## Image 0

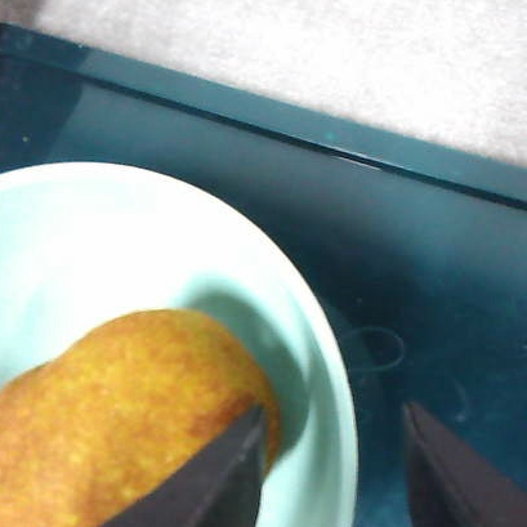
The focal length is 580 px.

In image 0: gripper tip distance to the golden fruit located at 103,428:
4.7 cm.
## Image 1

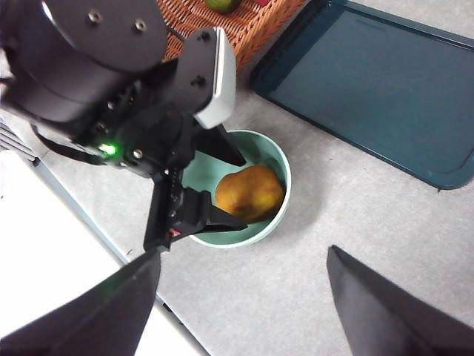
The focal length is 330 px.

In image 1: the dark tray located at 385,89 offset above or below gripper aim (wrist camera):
Up: 2.9 cm.
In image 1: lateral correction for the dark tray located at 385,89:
Right.
